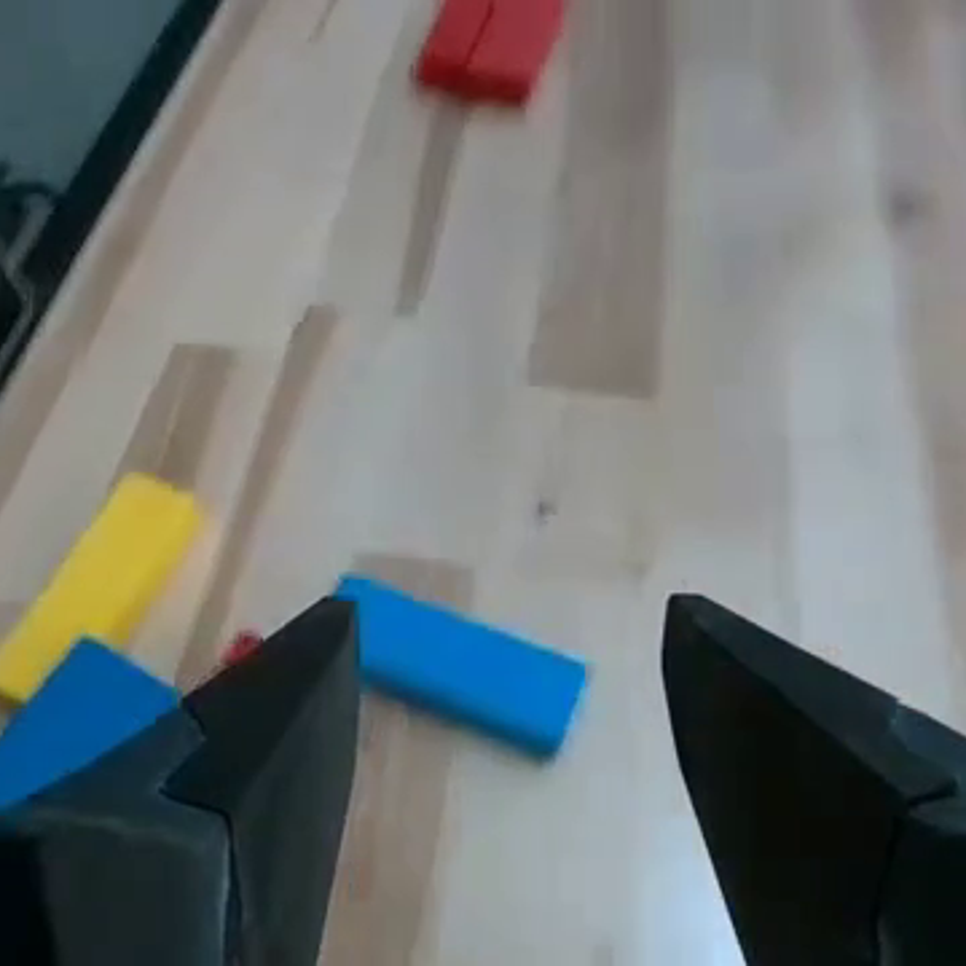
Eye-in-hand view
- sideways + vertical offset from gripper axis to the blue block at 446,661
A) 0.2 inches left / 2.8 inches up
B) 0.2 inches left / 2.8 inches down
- B
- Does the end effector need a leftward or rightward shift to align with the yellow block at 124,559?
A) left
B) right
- A
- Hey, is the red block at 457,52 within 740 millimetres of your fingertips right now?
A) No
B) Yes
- B
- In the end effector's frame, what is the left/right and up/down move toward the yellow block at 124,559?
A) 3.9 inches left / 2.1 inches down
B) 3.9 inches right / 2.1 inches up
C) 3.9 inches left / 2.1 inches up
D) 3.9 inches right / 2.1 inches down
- A
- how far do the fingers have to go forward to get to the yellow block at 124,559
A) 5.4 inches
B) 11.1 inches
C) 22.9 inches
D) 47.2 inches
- A
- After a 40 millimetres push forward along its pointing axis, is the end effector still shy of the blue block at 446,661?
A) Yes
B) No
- A
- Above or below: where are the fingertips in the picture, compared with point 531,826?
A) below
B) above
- B
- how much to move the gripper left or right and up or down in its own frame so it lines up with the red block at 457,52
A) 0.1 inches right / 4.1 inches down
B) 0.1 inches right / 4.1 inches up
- B
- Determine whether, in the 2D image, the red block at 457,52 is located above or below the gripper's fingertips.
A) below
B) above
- B
